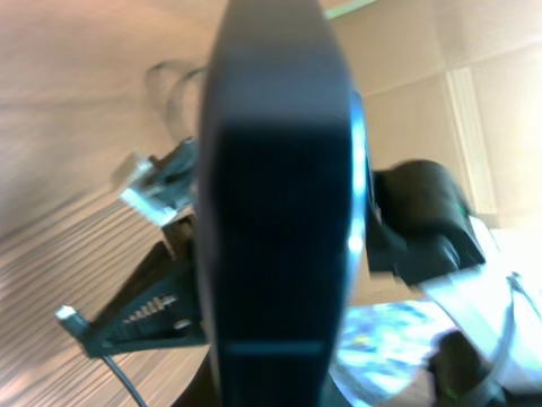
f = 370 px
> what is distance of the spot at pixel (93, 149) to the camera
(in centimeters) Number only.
38.0
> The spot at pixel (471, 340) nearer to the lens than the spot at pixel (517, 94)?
Yes.
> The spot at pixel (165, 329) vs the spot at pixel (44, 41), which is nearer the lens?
spot at pixel (165, 329)
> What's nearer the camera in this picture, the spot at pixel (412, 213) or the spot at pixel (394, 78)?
spot at pixel (412, 213)
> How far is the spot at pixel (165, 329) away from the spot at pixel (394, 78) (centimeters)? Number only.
89.5
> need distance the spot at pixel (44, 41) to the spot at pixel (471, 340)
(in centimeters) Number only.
47.1
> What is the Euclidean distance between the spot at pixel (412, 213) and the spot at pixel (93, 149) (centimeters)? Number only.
31.8
